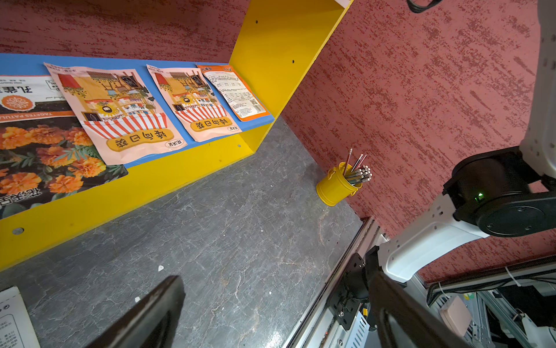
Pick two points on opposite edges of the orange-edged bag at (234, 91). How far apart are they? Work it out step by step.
Real size ≈ 16.9 cm
Edges: (214, 65), (256, 118)
Size in the image = √((256 - 214)² + (118 - 65)²) = 68 px
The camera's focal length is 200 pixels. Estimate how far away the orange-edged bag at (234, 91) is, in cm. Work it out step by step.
Depth = focal length · real size / size in the image = 200 · 16.9 / 68 = 49.7 cm
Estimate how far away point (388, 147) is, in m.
0.659
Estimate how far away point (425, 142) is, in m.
0.593
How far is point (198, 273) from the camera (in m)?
0.359
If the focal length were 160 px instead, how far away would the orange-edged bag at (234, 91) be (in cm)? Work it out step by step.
Depth = focal length · real size / size in the image = 160 · 16.9 / 68 = 39.8 cm
